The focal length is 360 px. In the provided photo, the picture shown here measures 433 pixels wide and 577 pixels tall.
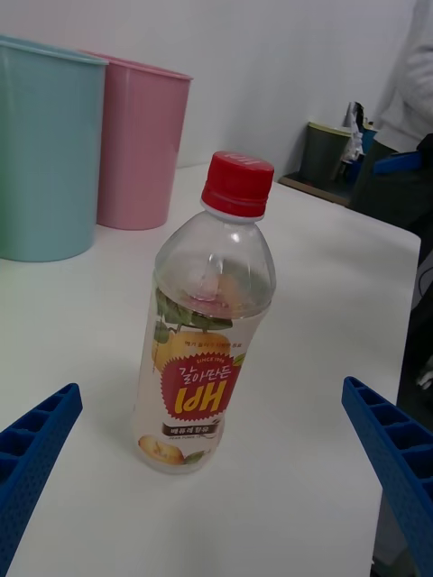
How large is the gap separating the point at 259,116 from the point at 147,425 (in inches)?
46.05

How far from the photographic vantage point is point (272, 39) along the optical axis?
103.2 centimetres

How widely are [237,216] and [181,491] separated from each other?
7.28 inches

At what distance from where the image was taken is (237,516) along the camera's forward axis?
0.746 ft

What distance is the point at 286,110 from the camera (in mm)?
1341

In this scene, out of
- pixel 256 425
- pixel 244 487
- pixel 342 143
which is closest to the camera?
pixel 244 487

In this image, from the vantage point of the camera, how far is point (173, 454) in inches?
9.10

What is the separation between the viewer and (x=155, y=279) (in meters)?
0.183

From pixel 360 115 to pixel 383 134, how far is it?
4.520 ft

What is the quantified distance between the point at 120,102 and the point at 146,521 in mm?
457

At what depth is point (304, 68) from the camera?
1320mm

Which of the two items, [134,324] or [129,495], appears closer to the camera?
[129,495]

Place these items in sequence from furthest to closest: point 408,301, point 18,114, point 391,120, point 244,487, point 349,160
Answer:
point 349,160, point 391,120, point 408,301, point 18,114, point 244,487

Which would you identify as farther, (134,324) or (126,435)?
(134,324)

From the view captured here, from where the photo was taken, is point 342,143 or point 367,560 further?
point 342,143

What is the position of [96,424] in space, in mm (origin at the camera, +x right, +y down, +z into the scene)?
(-88, 100, 263)

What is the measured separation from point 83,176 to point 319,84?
1477 mm

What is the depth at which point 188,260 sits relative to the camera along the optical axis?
16.9 cm

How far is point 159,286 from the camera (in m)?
0.179

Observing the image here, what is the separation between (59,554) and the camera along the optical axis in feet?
0.631

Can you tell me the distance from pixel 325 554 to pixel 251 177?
0.229m

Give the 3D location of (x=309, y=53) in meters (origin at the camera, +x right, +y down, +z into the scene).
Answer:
(0.350, -0.875, 1.299)

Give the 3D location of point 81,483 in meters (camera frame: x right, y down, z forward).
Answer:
(-0.085, 0.124, 0.225)
